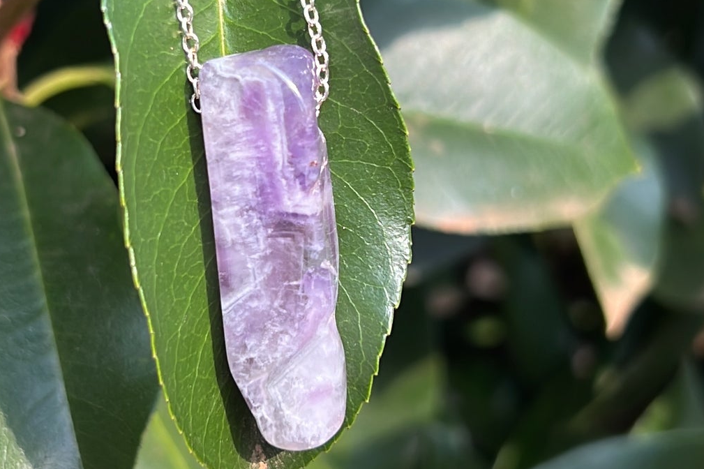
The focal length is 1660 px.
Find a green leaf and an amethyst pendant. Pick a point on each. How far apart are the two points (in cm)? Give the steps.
Green leaf: pixel (238, 26), depth ≈ 16.4 cm
Amethyst pendant: pixel (276, 242), depth ≈ 16.6 cm
Difference in the image plane ≈ 2.2 cm
Depth difference = 16.6 - 16.4 = 0.2 cm
Distance = √(difference in the image plane² + depth difference²) = √(2.2² + 0.2²) = 2.2 cm
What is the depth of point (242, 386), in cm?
16.6
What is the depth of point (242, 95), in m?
0.160
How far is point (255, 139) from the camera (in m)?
0.161
